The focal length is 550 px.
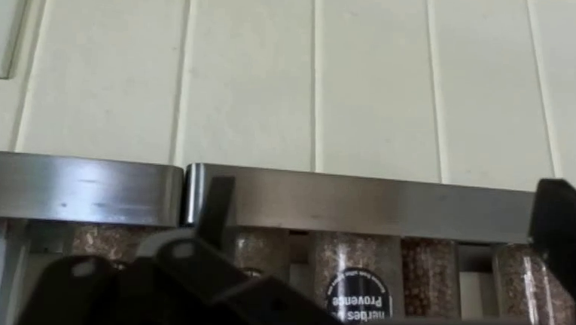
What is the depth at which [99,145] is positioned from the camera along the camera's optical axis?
11.84 inches

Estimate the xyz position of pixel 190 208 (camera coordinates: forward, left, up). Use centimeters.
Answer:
(21.8, 3.9, -1.8)

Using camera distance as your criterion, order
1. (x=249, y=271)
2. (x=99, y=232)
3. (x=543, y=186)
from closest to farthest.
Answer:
(x=543, y=186) → (x=99, y=232) → (x=249, y=271)

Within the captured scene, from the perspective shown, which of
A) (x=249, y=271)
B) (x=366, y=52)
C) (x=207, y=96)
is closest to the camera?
(x=249, y=271)

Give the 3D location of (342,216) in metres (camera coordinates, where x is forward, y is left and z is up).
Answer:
(0.235, -0.023, -0.023)

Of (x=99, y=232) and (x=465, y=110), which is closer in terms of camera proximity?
(x=99, y=232)

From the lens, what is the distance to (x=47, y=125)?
298 mm

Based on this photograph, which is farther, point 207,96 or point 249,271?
point 207,96

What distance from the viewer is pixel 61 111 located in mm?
302

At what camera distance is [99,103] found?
1.011ft

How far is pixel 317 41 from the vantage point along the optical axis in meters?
0.357

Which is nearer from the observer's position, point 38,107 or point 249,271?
point 249,271

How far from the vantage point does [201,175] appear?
0.729 ft

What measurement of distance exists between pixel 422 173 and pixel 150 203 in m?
0.190

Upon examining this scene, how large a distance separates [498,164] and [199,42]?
0.207m

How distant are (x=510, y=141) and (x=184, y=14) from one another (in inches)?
8.99

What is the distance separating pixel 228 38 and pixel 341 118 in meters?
0.086

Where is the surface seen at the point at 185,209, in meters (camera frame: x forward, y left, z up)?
(0.218, 0.040, -0.018)

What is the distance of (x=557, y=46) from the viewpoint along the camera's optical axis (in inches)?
16.09

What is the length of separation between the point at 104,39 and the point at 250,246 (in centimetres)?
16.2

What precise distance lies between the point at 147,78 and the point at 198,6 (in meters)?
0.061

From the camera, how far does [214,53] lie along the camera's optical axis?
1.102ft

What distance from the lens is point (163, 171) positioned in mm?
219
